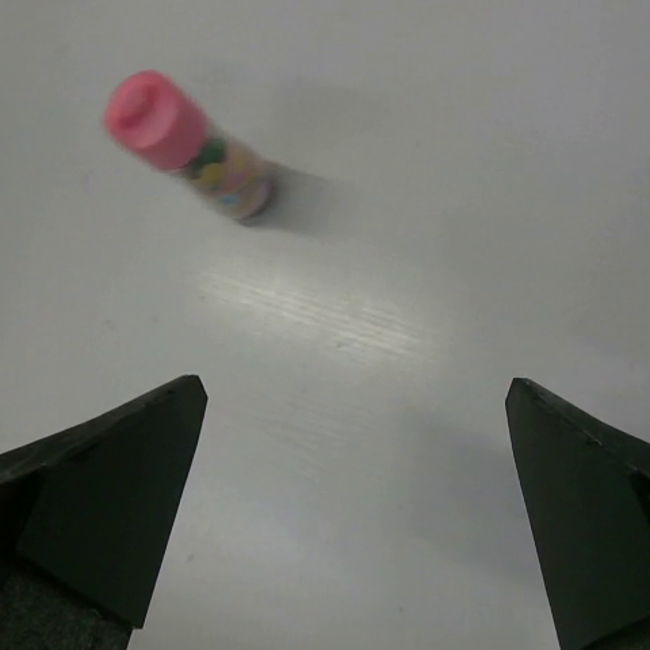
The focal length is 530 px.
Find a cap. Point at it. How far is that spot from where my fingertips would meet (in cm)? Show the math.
Where the fingertips would meet: at (352, 389), depth ≈ 14.9 cm
Cap: at (149, 118), depth ≈ 25.6 cm
Ahead = object depth − fingertip depth = 25.6 − 14.9 = 10.7 cm
Right of the fingertips ≈ -10.3 cm
Down from the fingertips ≈ -11.7 cm
Distance = √(ahead² + right² + down²) = √(10.7² + (-10.3)² + (-11.7)²) = 18.9 cm
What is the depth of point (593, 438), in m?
0.097
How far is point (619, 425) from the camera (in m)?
0.312
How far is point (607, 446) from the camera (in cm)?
9.4
